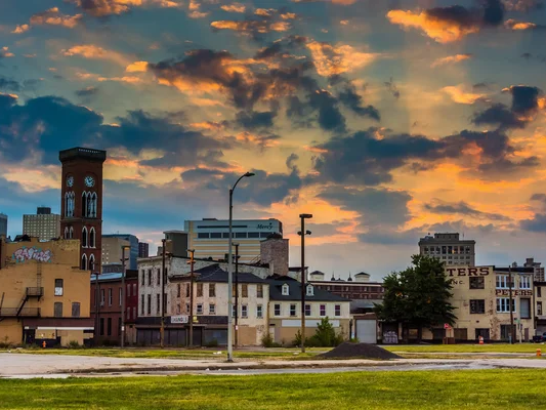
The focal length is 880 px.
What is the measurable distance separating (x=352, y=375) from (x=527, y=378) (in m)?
6.53

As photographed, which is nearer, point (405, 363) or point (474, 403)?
point (474, 403)

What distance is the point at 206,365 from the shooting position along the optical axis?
44.4 m

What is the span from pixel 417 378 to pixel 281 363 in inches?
584

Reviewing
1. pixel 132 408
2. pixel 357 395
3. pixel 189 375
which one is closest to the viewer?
pixel 132 408

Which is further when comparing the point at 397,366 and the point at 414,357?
the point at 414,357

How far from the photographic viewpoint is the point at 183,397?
24.8 metres

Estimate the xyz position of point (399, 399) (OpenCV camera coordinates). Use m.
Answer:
(3.47, 5.34, 24.20)

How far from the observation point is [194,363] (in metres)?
47.6

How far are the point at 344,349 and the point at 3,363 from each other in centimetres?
2002

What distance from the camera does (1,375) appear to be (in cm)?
3481

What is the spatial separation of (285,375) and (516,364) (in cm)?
1706

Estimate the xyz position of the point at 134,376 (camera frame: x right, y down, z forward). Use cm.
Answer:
(-546, 677, 3467)

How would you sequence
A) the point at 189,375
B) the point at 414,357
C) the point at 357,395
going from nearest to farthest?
the point at 357,395
the point at 189,375
the point at 414,357

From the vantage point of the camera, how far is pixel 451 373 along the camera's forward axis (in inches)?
1418

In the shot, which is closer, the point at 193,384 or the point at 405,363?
the point at 193,384

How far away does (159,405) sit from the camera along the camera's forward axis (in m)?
22.4

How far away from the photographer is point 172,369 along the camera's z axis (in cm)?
4061

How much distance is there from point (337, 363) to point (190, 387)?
18.3 m

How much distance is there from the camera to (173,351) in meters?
77.8

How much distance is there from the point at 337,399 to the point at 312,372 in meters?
13.8

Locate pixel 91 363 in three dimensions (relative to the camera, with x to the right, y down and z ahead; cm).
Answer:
(-964, 842, 4669)

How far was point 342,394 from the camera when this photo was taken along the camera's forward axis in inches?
1011
